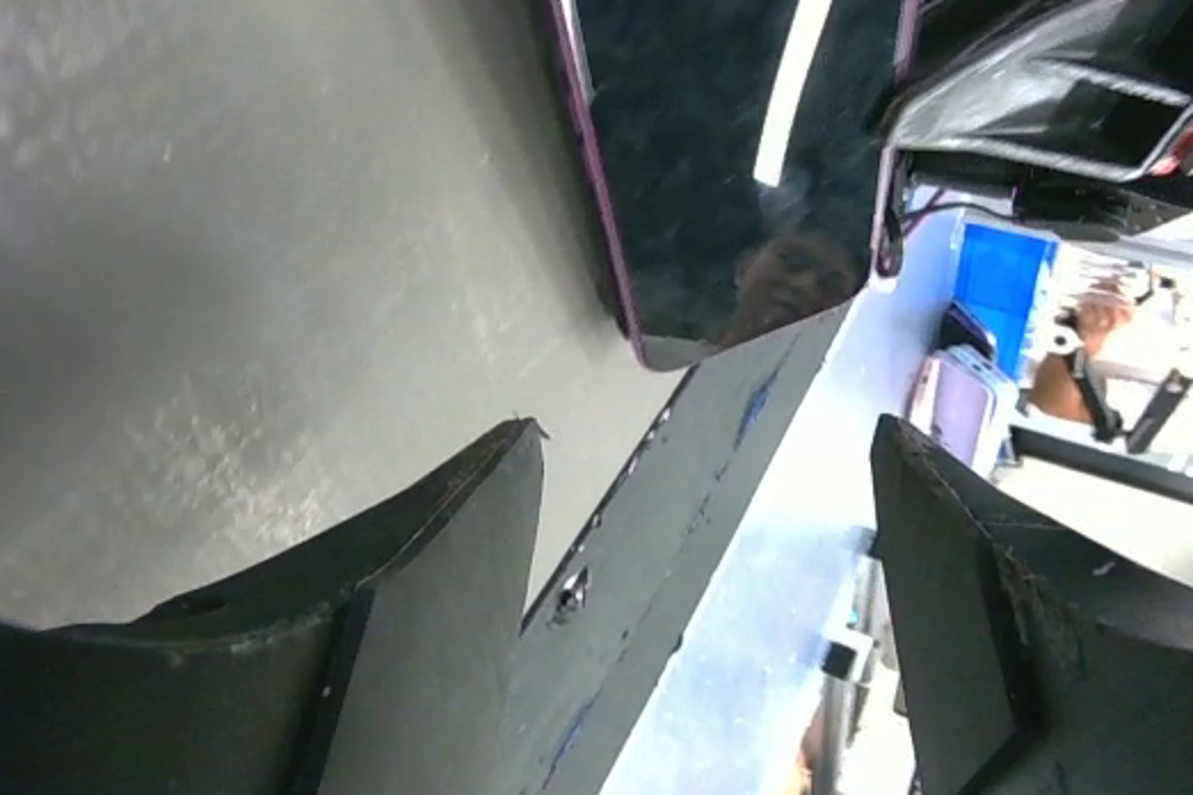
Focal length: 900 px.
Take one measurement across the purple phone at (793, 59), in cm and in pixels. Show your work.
Real span ~ 7.3 cm
Edges: (570, 109), (914, 33)
Apparent span = sqrt((914 - 570)**2 + (109 - 33)**2) = 352 px
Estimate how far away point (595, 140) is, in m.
0.177
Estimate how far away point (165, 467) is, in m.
0.128
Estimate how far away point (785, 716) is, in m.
0.669
